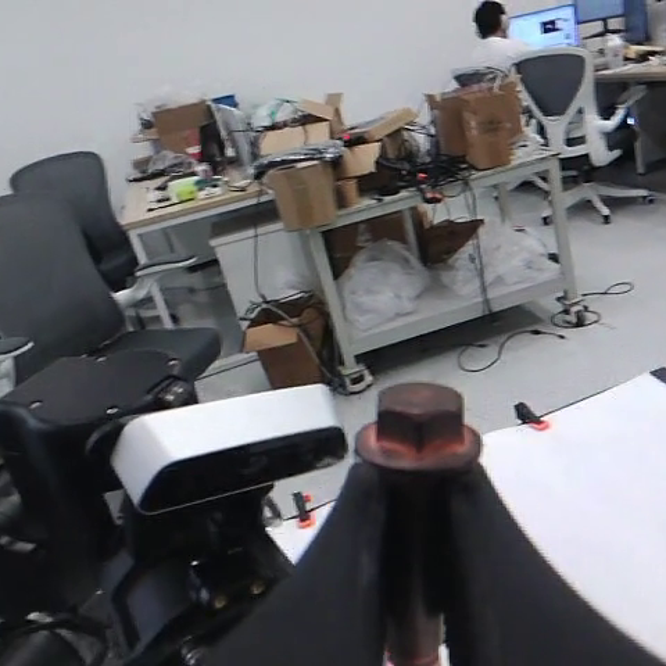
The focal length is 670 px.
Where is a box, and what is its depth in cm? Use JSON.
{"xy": [301, 186], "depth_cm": 217.2}
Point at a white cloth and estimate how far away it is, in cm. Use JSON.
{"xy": [496, 52], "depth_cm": 367.9}
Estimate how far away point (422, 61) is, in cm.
416.4
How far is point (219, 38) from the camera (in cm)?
375.3
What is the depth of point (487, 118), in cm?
238.7
